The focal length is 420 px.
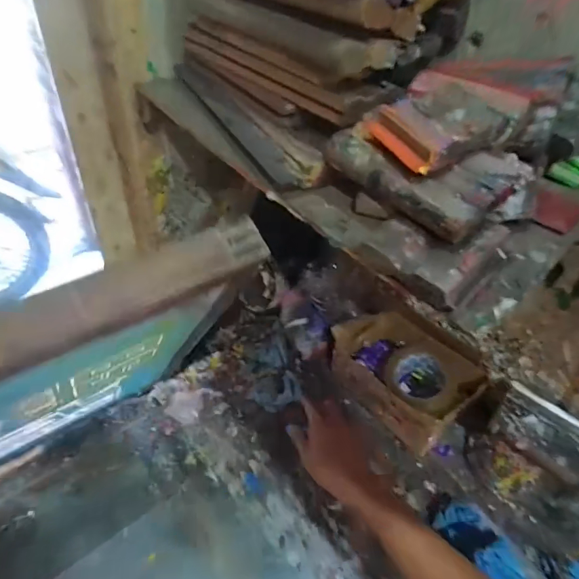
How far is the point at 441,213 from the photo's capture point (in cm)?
33.0

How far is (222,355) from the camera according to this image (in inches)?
31.73

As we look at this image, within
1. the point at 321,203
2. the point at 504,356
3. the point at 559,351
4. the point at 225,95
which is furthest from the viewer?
the point at 504,356

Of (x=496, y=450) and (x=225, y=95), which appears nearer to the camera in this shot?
(x=225, y=95)

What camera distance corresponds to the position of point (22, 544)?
53.9 cm

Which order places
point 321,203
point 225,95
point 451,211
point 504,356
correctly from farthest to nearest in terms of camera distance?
point 504,356 → point 225,95 → point 321,203 → point 451,211

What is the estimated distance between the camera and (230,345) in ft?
2.677

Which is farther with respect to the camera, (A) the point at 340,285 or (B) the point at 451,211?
(A) the point at 340,285

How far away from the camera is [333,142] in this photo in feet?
1.281

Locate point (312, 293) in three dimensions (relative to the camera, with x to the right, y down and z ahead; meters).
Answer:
(0.044, 0.008, 0.792)

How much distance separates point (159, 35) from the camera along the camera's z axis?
587 mm

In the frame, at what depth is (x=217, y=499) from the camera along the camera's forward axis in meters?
0.585

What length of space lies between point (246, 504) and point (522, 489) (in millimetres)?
388

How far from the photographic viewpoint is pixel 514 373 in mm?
638

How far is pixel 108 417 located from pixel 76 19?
0.592m

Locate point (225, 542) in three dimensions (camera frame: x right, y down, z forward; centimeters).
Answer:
(-8.3, 32.8, 54.4)

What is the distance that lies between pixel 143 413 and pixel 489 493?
541mm

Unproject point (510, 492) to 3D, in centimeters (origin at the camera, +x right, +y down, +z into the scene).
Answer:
(31.0, 28.6, 59.3)

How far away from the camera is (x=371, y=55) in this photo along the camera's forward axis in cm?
40.5

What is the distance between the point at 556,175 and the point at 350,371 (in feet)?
1.343

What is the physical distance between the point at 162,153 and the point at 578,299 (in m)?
0.633

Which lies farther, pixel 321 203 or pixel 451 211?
pixel 321 203

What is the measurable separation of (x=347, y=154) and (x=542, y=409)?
0.451 m
